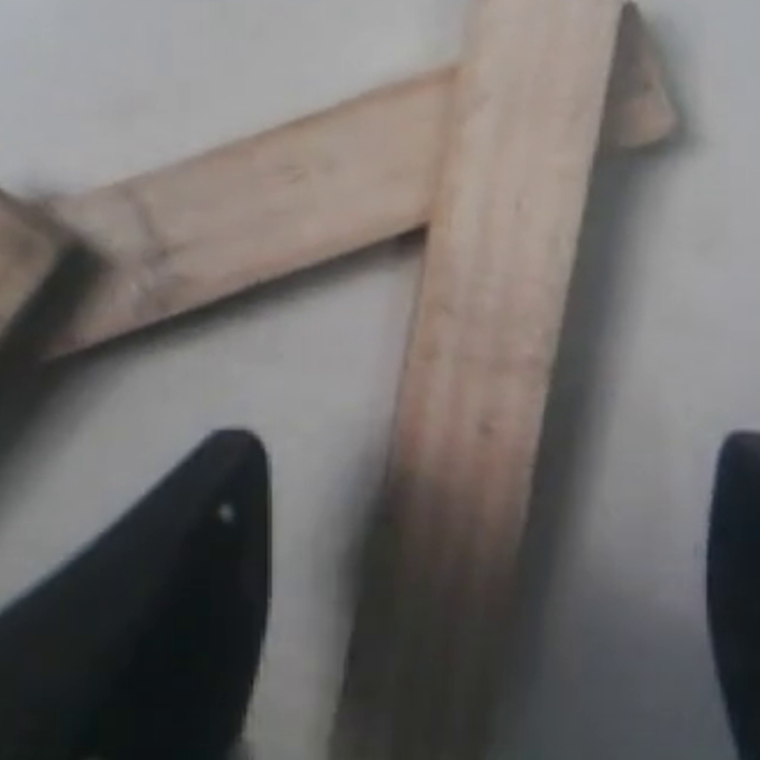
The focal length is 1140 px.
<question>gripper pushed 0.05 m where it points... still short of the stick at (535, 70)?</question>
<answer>Nope.</answer>
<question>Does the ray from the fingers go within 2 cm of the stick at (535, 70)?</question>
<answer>Nope.</answer>
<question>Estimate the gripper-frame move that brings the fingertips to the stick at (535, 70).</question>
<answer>Right: 0.005 m, up: 0.040 m, forward: 0.032 m.</answer>
